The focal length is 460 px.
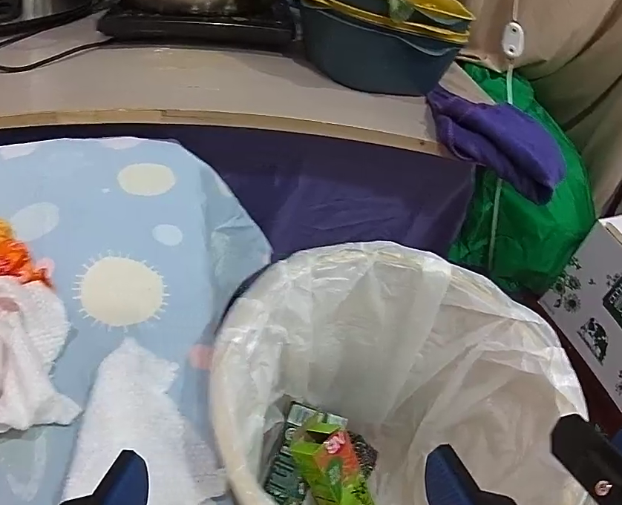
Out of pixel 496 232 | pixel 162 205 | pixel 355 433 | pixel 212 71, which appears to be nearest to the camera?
pixel 162 205

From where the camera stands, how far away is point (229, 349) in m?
0.25

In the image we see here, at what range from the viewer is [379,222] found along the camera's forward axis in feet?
2.31

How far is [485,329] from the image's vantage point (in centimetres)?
33.7

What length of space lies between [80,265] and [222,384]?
15.3 cm

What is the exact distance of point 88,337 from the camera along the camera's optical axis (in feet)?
0.87

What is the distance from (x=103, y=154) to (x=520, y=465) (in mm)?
459

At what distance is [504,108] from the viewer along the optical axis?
565mm

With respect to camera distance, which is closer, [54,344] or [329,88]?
[54,344]

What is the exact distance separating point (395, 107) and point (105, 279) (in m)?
0.41

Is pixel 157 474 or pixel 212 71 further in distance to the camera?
pixel 212 71

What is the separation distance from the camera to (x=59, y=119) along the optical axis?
41.3 centimetres

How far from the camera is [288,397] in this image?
395mm

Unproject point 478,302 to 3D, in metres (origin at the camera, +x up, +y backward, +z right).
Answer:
(-0.035, -0.337, 0.130)

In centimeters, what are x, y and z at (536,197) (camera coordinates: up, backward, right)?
(7.5, -50.7, 27.2)

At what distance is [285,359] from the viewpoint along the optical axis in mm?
338

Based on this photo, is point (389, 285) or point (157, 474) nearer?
point (157, 474)

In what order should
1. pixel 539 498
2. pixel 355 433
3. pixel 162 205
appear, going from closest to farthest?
pixel 539 498 < pixel 162 205 < pixel 355 433

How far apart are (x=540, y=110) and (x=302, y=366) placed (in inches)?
35.57

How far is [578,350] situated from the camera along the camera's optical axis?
0.72 m

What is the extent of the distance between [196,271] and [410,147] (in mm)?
290

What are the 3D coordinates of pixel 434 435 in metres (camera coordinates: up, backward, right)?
(-0.167, -0.391, 0.118)

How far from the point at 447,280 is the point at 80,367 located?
0.27m
